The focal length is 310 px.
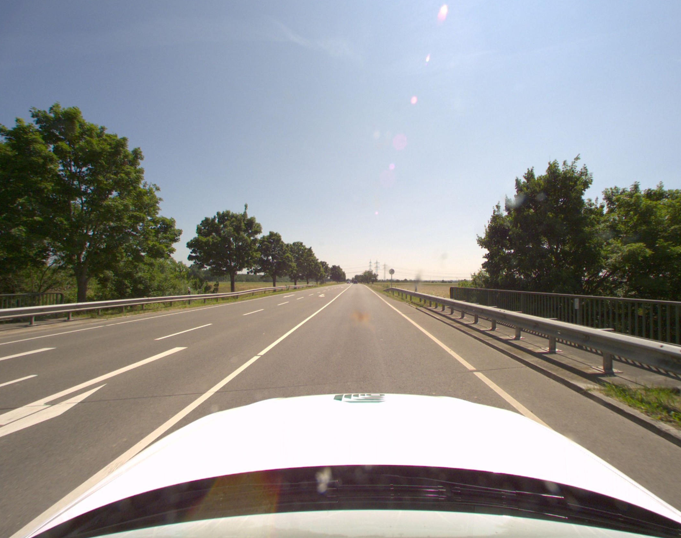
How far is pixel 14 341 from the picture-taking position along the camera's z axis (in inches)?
345

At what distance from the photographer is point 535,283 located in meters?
16.8

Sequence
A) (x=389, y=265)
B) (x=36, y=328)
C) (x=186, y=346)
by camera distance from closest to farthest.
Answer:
(x=186, y=346), (x=36, y=328), (x=389, y=265)

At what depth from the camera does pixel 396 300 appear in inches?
881

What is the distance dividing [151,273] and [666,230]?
27999mm

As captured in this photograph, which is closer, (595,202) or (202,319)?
(202,319)

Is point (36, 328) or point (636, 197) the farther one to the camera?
point (636, 197)

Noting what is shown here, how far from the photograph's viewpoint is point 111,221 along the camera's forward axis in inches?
554

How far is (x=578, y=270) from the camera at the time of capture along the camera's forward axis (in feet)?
56.3

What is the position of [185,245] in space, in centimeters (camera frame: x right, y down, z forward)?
(-1461, -215, 3040)

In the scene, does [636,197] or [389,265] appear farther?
[389,265]

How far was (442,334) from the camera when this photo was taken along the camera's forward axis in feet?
26.4

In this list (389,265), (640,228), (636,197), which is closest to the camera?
(640,228)

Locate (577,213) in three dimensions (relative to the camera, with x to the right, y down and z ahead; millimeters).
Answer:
(13269, -3061, 16870)

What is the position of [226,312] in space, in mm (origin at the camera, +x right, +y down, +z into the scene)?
(-5696, 2170, 15947)

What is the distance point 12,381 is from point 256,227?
29241 mm

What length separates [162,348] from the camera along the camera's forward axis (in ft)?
24.0

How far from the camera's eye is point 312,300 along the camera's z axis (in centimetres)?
2448

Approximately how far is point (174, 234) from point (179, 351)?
13729 mm

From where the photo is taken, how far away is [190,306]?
19754mm

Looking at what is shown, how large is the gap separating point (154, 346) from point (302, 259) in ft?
186

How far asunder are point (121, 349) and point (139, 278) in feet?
46.0

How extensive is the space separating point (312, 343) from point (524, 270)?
17.3 m
